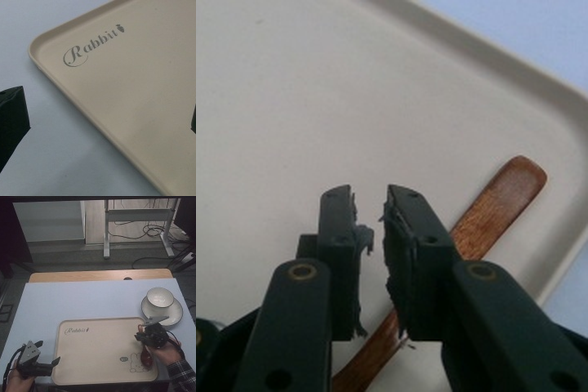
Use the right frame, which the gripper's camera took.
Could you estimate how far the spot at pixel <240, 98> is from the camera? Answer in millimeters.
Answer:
Its depth is about 161 mm.
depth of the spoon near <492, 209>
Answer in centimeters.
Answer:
14.1 cm.
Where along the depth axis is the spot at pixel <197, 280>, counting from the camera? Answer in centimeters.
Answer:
12.8 cm, roughly.
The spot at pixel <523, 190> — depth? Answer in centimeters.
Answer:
Estimated at 14.5 cm.
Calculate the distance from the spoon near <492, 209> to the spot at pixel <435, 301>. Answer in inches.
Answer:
Roughly 2.8 in.
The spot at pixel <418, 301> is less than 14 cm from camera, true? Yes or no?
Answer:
yes
